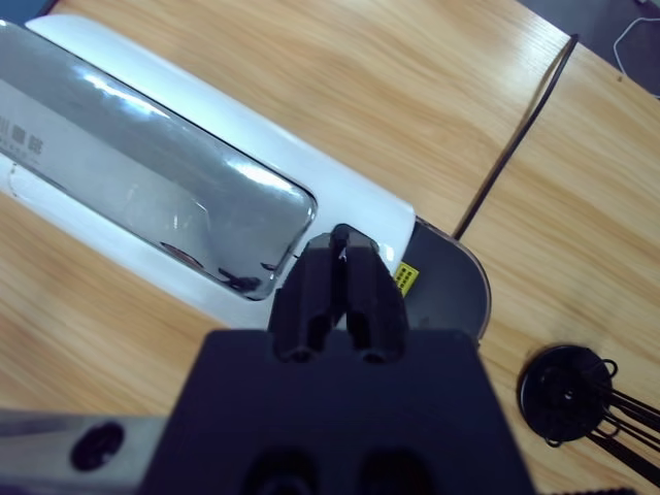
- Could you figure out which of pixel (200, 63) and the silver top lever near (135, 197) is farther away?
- pixel (200, 63)
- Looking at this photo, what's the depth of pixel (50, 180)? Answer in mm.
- 121 mm
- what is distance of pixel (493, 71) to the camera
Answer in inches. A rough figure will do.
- 13 in
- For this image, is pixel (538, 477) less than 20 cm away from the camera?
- nope
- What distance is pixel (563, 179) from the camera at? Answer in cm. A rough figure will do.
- 34 cm
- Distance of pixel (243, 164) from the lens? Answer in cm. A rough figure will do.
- 12 cm
